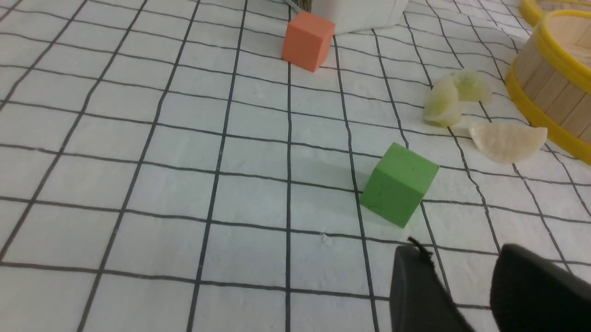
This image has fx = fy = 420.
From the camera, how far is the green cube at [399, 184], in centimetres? Looks like 26.1 cm.
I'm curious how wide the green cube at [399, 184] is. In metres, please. Around 0.035 m, I'd say.
